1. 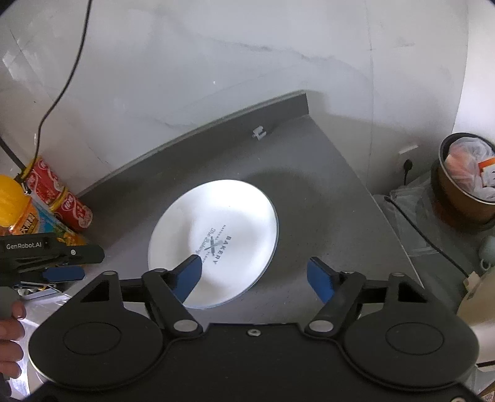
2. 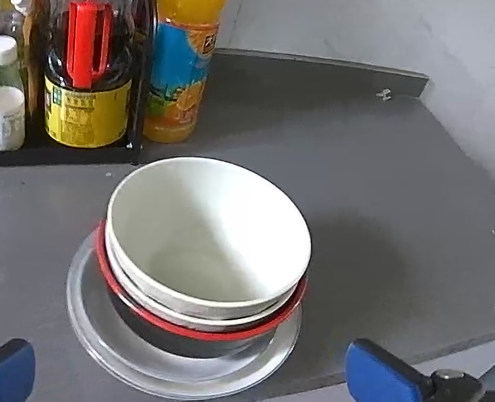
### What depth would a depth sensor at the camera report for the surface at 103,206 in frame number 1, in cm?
44.5

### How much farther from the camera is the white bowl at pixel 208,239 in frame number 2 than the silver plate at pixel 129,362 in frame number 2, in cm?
7.9

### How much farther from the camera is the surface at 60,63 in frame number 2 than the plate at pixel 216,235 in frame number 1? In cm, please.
20.2

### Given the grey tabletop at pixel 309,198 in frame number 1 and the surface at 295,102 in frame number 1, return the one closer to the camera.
grey tabletop at pixel 309,198 in frame number 1

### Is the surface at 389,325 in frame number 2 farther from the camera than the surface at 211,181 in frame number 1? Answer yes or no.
Yes.

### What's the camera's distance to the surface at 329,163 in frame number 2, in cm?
71.0

